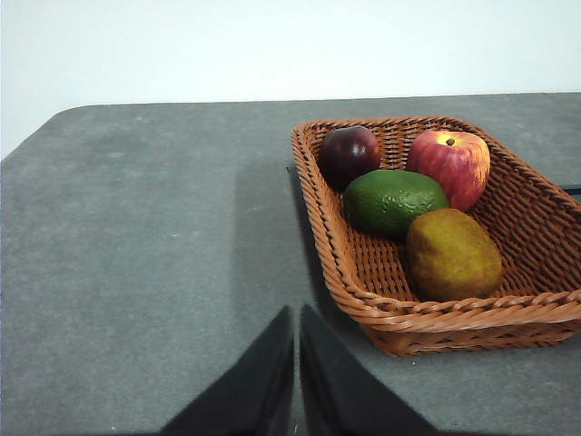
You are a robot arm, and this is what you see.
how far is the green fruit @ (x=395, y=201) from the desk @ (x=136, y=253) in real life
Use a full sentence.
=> Taking depth into account, the desk @ (x=136, y=253) and the green fruit @ (x=395, y=201) are 214 mm apart.
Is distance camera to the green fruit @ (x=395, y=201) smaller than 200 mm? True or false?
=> False.
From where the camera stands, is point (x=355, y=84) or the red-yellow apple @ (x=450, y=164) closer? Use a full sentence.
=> From the camera's viewpoint, the closer of point (x=355, y=84) and the red-yellow apple @ (x=450, y=164) is the red-yellow apple @ (x=450, y=164).
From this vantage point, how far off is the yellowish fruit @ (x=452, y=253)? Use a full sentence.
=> Seen from the camera, the yellowish fruit @ (x=452, y=253) lies at a depth of 261 mm.
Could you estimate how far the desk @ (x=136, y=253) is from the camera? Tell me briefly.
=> The camera is separated from the desk @ (x=136, y=253) by 342 mm.
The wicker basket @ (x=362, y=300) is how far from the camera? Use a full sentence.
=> The wicker basket @ (x=362, y=300) has a depth from the camera of 215 mm.
